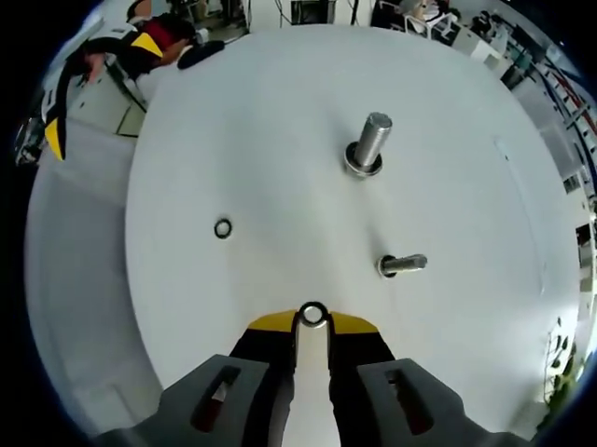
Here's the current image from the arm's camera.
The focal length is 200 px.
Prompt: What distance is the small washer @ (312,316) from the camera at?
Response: 4.8 inches

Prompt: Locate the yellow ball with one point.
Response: yellow ball not found

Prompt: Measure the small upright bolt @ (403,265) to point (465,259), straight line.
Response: 4.2 inches

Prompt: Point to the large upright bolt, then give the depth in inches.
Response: (366,143), 5.4 inches

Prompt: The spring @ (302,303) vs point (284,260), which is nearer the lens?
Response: not in the image

